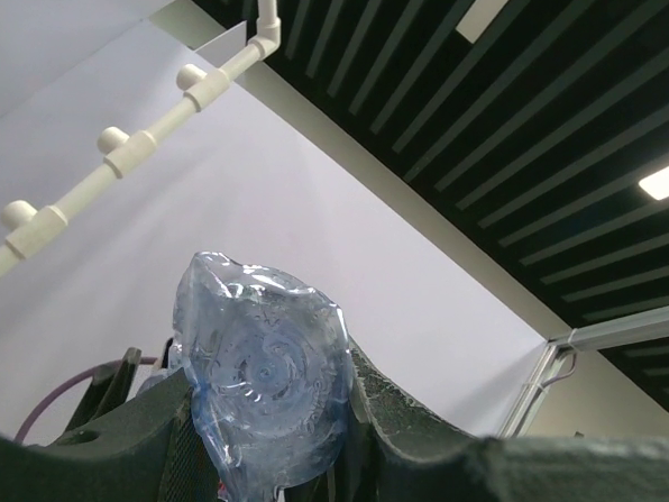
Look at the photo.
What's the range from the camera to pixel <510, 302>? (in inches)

107.1in

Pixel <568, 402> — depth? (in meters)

2.598m

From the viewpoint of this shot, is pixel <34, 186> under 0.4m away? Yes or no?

no

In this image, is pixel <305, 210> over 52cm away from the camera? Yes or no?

yes

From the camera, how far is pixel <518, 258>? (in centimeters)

269.1cm

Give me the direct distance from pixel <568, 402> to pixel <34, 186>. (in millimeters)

2676mm

